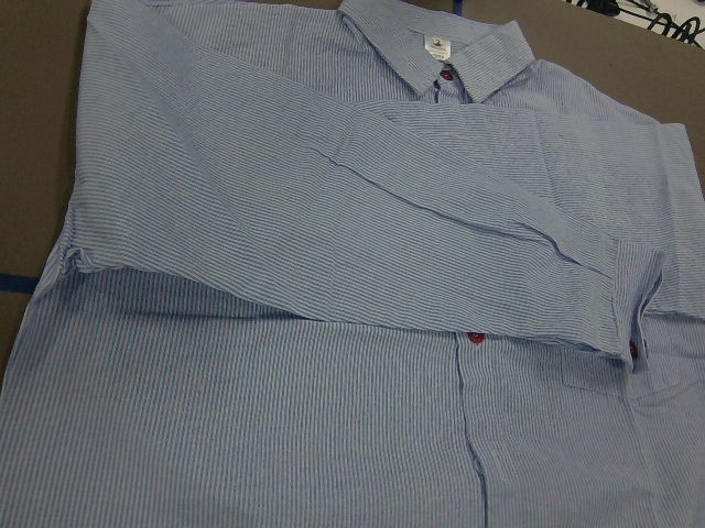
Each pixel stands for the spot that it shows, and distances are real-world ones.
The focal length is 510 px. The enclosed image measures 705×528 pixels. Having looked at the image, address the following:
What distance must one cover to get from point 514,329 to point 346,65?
0.253 m

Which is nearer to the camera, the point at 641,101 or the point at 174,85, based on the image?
the point at 174,85

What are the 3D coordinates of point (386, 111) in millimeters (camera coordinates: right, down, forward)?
(27, -127, 418)

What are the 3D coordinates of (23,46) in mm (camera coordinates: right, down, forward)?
(-220, -148, 341)

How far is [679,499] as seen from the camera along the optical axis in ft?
1.179

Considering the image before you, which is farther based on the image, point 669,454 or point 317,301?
point 669,454

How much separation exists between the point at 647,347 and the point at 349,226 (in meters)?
0.259

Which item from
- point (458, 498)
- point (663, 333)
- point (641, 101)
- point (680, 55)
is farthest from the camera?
point (680, 55)

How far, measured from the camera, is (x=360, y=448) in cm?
30.8

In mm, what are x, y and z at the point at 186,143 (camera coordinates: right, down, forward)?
(-114, -85, 351)

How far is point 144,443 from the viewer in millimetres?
273

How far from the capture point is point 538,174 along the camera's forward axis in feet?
1.454

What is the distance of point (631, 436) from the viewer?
1.213 ft

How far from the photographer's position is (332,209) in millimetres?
362

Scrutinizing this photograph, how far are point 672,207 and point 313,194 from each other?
1.123 ft

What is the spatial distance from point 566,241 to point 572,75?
20.0cm

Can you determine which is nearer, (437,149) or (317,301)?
(317,301)

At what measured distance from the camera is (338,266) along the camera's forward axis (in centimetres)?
34.7

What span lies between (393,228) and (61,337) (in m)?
0.223

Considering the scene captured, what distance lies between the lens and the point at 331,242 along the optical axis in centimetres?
35.0

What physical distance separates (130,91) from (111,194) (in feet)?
0.304

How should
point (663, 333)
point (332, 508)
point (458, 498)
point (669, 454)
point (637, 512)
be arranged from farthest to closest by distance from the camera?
point (663, 333)
point (669, 454)
point (637, 512)
point (458, 498)
point (332, 508)

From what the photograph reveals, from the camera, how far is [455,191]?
0.405m
